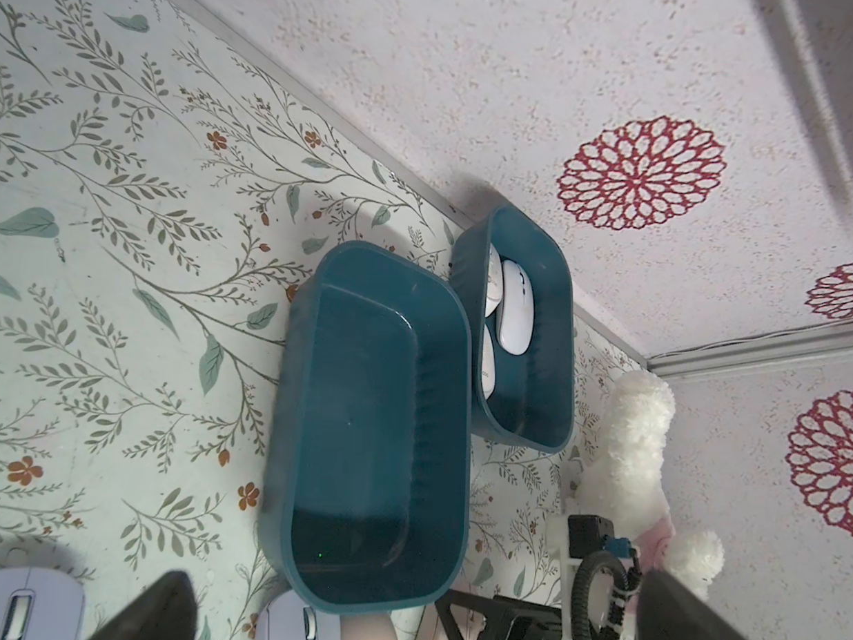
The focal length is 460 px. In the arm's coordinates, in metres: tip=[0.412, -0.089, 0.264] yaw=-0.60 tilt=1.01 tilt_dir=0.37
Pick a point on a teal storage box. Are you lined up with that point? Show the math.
Teal storage box: at (365, 509)
Spot straight below the gripper: (133, 525)
Error right in the picture ≈ 0.171 m
Error up in the picture ≈ 0.004 m
Picture right, in the arm's axes = (cos(yaw), sin(yaw)) = (cos(-0.60), sin(-0.60)) = (0.825, -0.565)
Picture up, in the arm's axes = (-sin(yaw), cos(yaw)) = (0.565, 0.825)
Move = error right * picture right + error up * picture up = 0.171 * (0.825, -0.565) + 0.004 * (0.565, 0.825) = (0.143, -0.093) m
New position = tip + move = (0.412, -0.089) + (0.143, -0.093) = (0.555, -0.182) m
Distance to move = sqrt(0.143^2 + (-0.093)^2) = 0.171 m
Lined up (within 0.02 m)? 0.171 >= 0.02, so no
